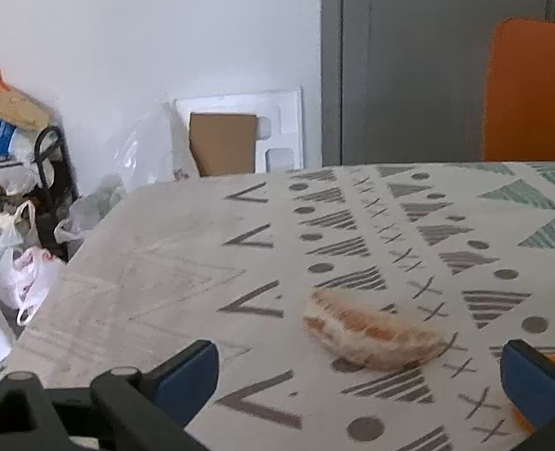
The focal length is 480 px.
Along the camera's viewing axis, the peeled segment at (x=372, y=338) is 0.25 m out.
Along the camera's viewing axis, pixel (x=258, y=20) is 1.50 m out.
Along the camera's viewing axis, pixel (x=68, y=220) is 1.55 m out.
